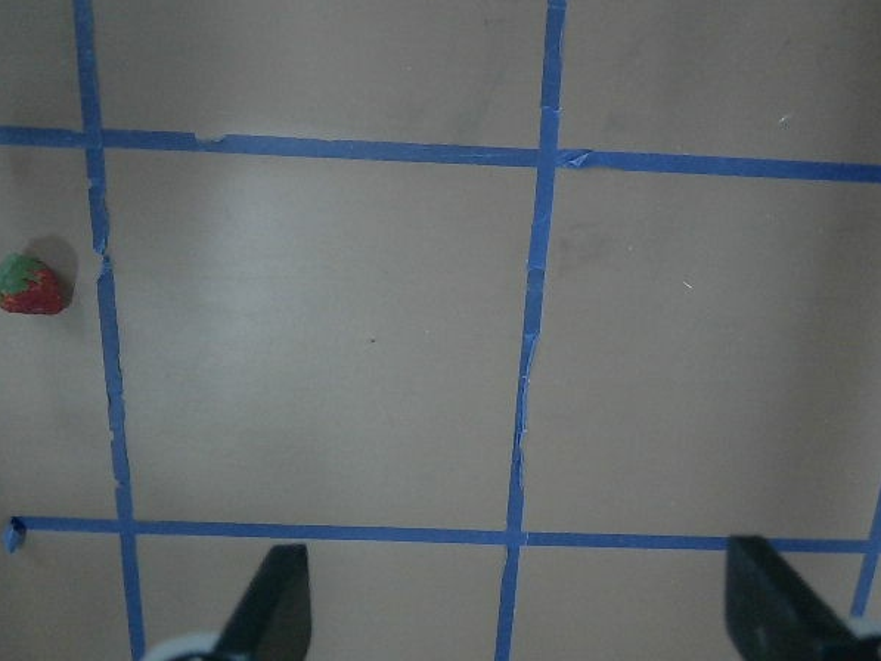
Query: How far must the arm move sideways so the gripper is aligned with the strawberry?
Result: Left by 24.2 cm
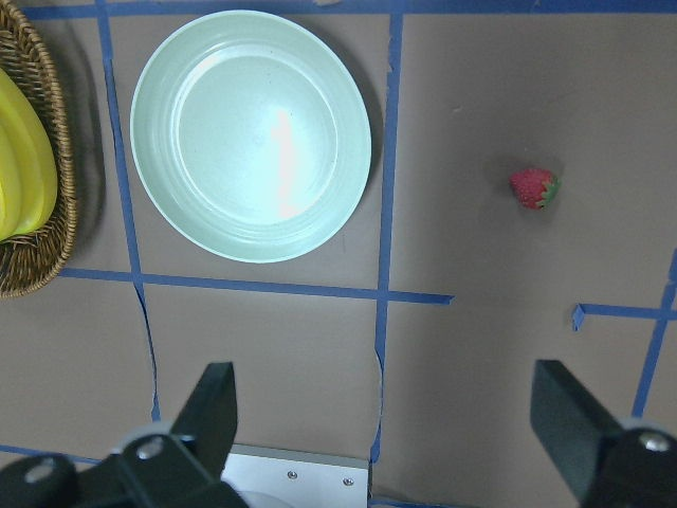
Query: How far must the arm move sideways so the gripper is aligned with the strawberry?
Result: Right by 12.4 cm
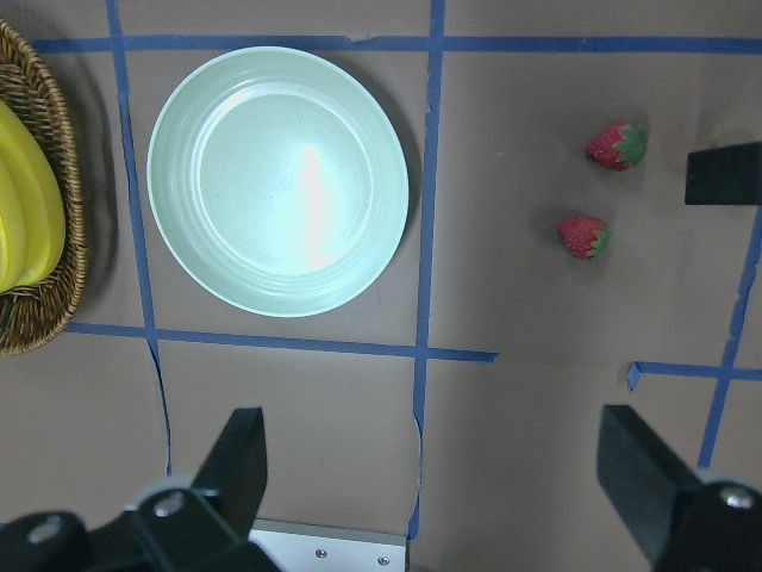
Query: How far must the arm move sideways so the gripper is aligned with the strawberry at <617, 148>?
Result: Right by 13.2 cm
